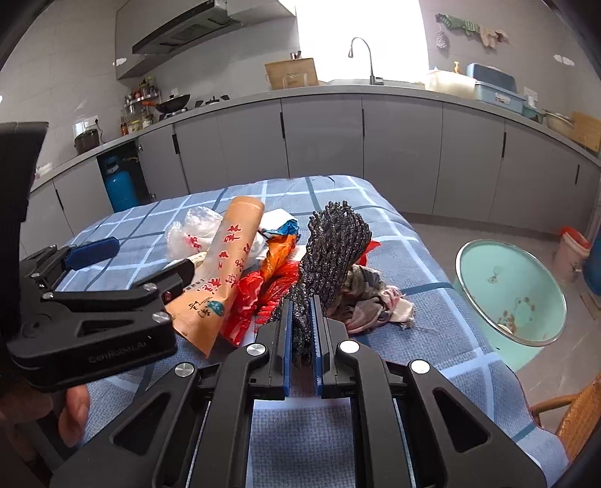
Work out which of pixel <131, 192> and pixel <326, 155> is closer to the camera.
pixel <326, 155>
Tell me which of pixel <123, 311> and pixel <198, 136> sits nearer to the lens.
pixel <123, 311>
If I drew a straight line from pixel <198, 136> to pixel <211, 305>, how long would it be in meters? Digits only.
1.482
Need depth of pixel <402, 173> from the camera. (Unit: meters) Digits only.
1.114
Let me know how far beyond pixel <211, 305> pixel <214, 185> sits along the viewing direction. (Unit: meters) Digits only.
1.323
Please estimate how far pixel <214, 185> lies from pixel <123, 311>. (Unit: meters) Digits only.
1.557
